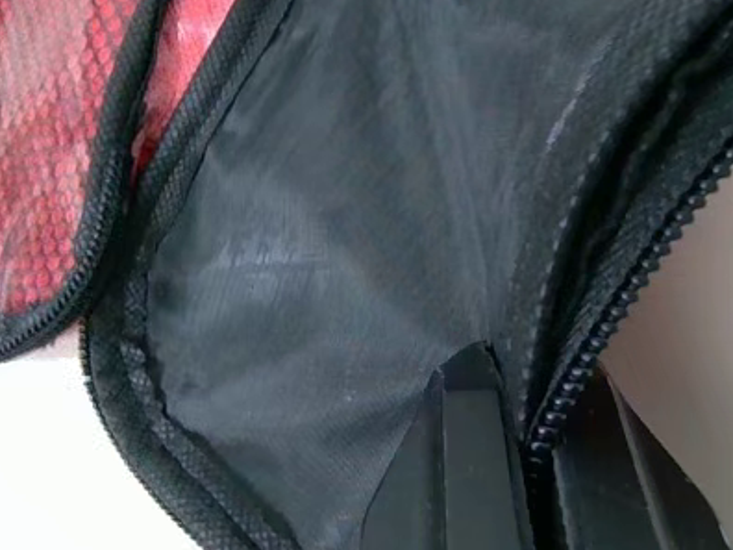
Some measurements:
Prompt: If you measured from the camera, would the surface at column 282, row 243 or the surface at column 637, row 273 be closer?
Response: surface at column 637, row 273

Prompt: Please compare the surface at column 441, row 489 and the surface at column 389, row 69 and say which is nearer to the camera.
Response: surface at column 441, row 489

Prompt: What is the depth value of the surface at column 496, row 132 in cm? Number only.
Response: 10.1

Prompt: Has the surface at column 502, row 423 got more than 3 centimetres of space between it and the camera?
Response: yes

